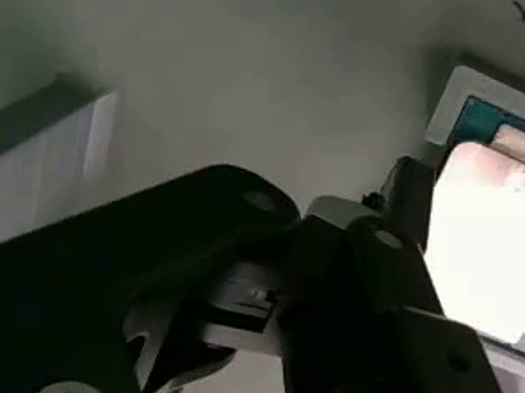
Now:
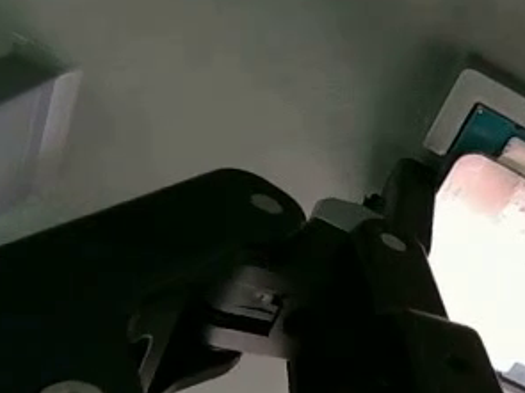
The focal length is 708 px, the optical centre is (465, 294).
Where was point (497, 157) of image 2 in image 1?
[489, 143]
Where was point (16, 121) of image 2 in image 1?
[63, 141]
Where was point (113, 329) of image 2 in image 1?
on the gripper
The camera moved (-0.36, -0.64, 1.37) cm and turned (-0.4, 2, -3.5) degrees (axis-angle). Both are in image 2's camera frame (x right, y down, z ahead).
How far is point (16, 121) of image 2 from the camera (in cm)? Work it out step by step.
In image 1: (63, 141)
Lens distortion: too large to triangulate
Depth ≈ 13.2 cm
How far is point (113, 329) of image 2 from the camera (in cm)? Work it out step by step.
In image 1: it moves with the camera, so can't triangulate
Depth ≈ 7.6 cm
